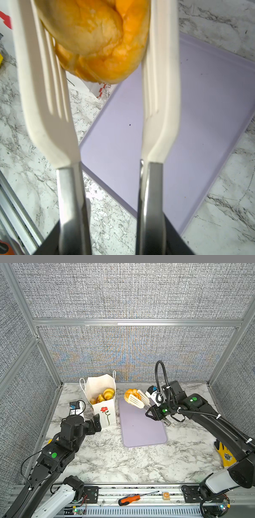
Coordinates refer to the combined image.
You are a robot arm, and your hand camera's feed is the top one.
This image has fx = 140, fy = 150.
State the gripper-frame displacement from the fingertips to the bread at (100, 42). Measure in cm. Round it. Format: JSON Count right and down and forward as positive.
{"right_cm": -1, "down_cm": -9, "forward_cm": 2}
